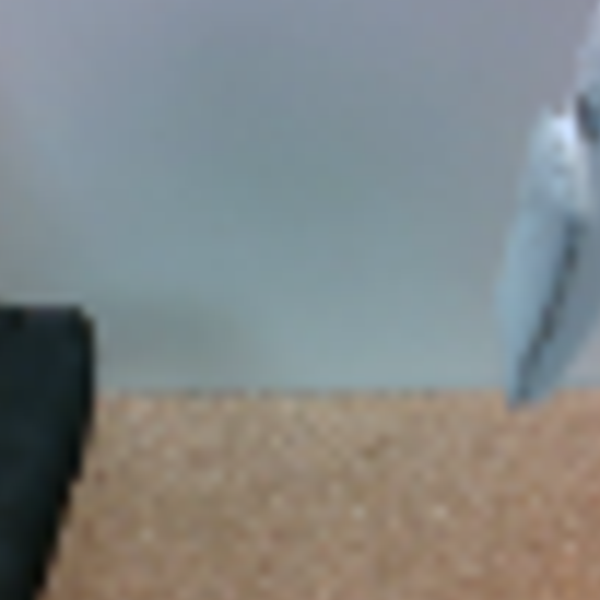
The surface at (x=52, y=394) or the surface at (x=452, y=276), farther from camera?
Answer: the surface at (x=452, y=276)
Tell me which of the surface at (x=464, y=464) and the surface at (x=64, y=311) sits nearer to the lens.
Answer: the surface at (x=64, y=311)
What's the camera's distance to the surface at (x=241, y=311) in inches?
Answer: 20.4 inches
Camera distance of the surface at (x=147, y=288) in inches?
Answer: 20.1 inches
